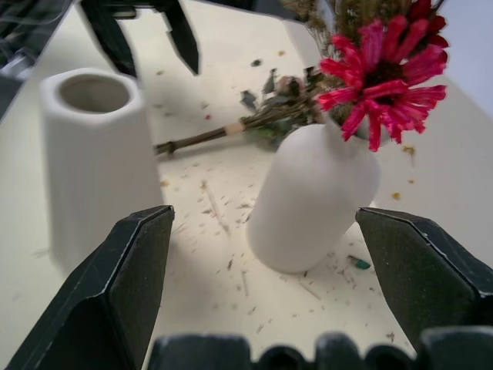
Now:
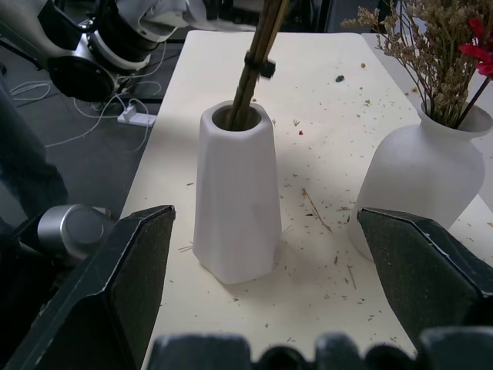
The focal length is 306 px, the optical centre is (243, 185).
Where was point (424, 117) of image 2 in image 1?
[328, 121]
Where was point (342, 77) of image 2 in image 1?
[258, 62]
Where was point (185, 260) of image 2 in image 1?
[43, 266]
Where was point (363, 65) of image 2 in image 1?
[280, 53]
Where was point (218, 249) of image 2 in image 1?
[79, 259]
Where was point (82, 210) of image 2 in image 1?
out of view
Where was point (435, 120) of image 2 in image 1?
[339, 123]
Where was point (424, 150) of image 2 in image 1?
[325, 155]
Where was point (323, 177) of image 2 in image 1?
[226, 169]
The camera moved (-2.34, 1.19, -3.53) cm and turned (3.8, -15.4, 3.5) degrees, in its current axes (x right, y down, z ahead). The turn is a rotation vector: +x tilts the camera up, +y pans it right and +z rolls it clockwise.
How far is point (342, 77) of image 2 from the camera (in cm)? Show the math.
Match in image 1: (258, 62)
Lens distortion: small
Without the rotation = (258, 62) rotated by (-3.8, 15.4, -3.5) degrees = (335, 77)
Parallax in x = 335 - 342 = -7 px, too small to triangulate
Depth by eye ≈ 53.2 cm
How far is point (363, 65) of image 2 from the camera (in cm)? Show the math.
Match in image 1: (280, 53)
Lens distortion: small
Without the rotation = (280, 53) rotated by (-3.8, 15.4, -3.5) degrees = (358, 64)
Parallax in x = 358 - 363 = -5 px, too small to triangulate
Depth by eye ≈ 57.0 cm
